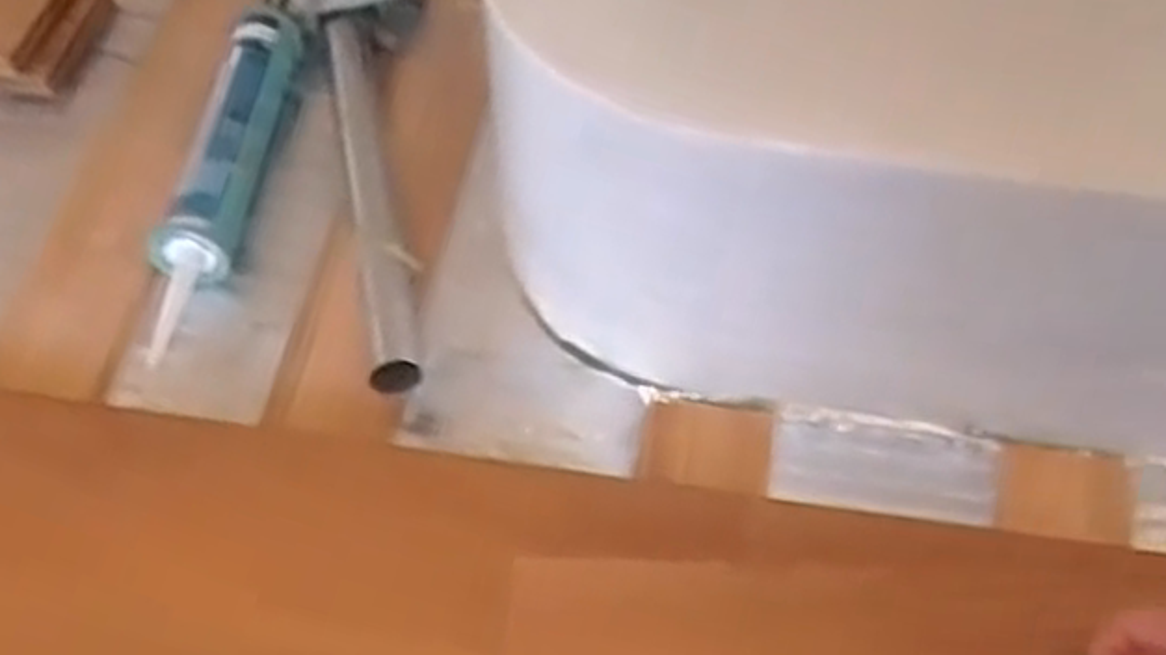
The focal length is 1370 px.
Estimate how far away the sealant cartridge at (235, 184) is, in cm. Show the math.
Endpoints: (291, 13), (149, 370)
Physical size ≈ 27.4 cm
Apparent size = sqrt((291 - 149)^2 + (370 - 13)^2) = 384 px
Distance from the camera = focal length * physical size / apparent size = 1370 * 27.4 / 384 = 97.8 cm
